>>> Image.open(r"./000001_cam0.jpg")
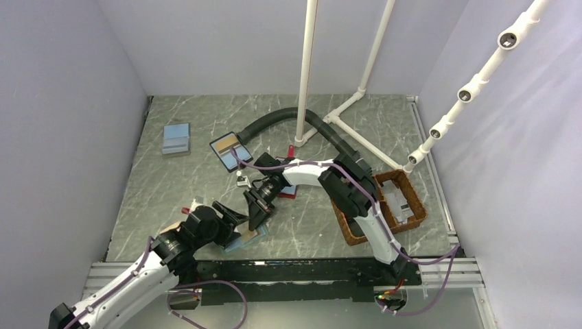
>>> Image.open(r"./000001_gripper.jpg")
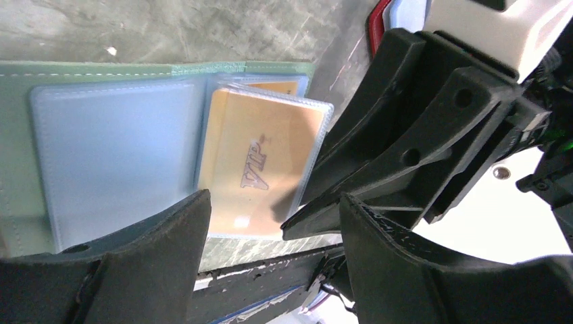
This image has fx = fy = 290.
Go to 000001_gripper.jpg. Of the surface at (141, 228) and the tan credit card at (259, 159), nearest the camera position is the surface at (141, 228).
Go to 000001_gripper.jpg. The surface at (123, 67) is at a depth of eleven centimetres.
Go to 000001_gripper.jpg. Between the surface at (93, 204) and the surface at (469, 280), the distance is fourteen centimetres.
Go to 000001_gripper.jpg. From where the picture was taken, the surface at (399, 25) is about twenty-three centimetres away.
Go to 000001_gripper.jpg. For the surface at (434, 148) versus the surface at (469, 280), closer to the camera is the surface at (469, 280).
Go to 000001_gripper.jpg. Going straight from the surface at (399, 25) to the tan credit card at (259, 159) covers seventeen centimetres.
